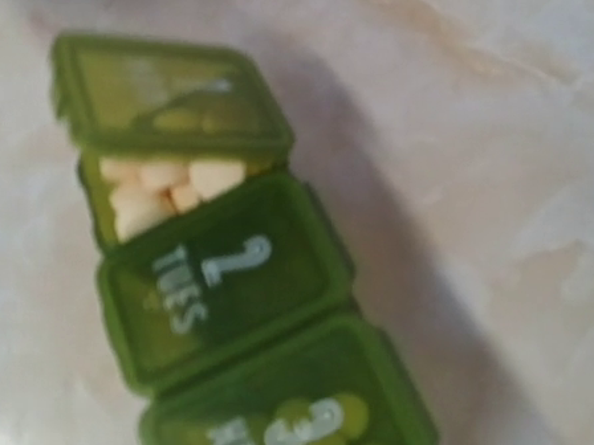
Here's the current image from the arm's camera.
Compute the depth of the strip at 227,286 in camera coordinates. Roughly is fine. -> 0.11 m.
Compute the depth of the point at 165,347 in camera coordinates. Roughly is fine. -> 0.11 m.
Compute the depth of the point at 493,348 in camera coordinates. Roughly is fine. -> 0.12 m.
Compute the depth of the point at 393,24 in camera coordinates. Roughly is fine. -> 0.16 m.
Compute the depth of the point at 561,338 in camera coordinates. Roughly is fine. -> 0.12 m.
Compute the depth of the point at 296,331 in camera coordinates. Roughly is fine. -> 0.10 m.
